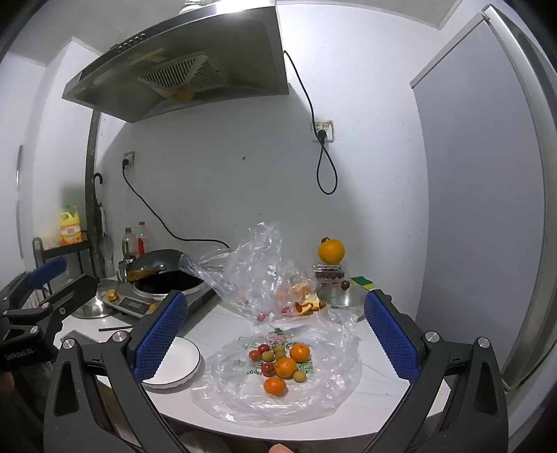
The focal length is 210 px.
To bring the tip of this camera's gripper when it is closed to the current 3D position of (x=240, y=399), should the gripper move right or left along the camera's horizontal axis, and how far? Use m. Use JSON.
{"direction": "left", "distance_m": 0.062}

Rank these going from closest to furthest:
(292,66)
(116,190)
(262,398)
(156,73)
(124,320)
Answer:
(262,398), (124,320), (156,73), (292,66), (116,190)

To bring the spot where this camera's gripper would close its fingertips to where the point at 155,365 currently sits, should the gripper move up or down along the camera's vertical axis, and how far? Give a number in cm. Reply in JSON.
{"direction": "down", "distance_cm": 2.2}

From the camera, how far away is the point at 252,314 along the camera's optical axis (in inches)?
23.33

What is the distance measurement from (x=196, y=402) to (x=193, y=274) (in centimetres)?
45.6

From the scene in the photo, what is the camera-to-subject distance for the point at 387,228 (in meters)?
0.817

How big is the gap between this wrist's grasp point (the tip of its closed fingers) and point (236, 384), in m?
0.339

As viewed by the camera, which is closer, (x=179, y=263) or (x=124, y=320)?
(x=124, y=320)

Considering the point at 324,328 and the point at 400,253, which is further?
the point at 400,253

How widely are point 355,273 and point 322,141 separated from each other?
561 mm

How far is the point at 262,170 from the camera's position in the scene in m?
0.854

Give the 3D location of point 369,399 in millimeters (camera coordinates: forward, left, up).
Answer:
(262, -169, -305)

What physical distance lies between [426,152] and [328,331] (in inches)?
25.43

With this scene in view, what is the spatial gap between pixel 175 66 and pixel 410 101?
3.369 feet

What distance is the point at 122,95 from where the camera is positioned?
629mm

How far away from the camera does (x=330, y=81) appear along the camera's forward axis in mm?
774

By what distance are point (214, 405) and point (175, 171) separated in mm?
922

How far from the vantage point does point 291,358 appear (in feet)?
1.211

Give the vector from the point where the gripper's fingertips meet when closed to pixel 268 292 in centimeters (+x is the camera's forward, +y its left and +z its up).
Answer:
(46.4, 1.9, -14.8)

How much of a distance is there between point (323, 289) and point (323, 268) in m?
0.130

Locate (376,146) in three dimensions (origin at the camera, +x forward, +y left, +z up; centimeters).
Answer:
(78.7, -42.5, 34.5)

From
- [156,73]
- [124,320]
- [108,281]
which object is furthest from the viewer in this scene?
[108,281]

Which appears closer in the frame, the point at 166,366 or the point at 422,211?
the point at 166,366

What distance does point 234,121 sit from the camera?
2.770 ft

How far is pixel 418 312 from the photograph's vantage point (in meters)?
0.643

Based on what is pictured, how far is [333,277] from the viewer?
0.743m

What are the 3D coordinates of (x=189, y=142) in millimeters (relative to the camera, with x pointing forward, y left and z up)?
(878, 397, 394)
